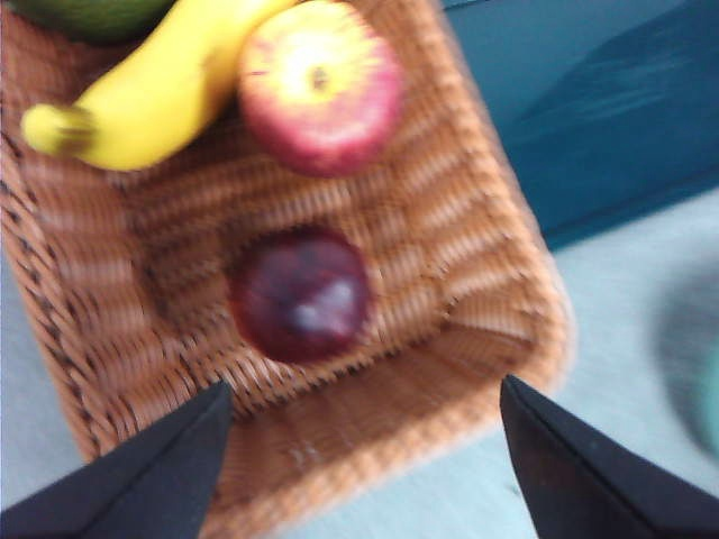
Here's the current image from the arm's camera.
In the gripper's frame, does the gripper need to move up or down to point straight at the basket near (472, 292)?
down
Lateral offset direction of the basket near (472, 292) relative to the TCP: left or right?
right
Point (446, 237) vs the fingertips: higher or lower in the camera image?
higher
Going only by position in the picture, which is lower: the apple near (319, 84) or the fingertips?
the fingertips
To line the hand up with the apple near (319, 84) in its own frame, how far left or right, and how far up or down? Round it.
2 centimetres to the left; 7 centimetres up
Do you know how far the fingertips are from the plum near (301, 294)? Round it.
roughly 8 centimetres
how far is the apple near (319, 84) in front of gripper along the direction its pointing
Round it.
roughly 11 centimetres
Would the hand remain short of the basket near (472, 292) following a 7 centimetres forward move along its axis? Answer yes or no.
yes
